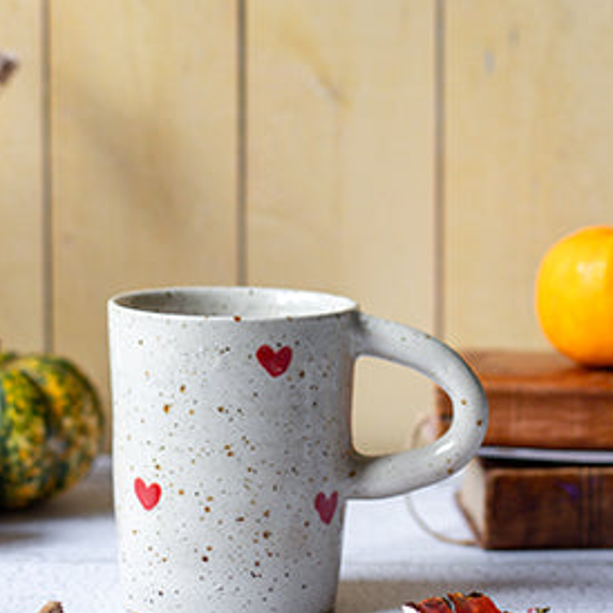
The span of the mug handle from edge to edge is 45 millimetres.
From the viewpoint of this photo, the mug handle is 734 millimetres away.
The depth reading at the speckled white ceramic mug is 708 millimetres.
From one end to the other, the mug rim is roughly 86 millimetres.
